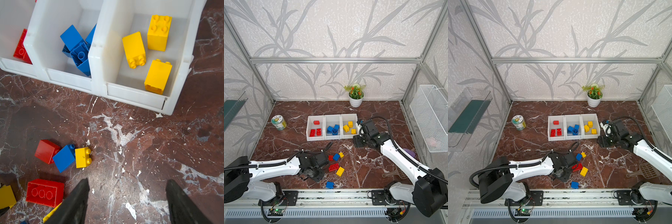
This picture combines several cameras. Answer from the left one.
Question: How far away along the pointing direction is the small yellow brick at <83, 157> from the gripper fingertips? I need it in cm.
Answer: 10.8 centimeters

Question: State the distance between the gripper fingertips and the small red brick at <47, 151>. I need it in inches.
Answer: 8.4 inches

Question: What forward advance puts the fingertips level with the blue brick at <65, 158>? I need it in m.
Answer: 0.113 meters

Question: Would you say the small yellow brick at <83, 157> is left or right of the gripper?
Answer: Left

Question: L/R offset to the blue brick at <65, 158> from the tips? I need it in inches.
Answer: 4.3 inches to the left

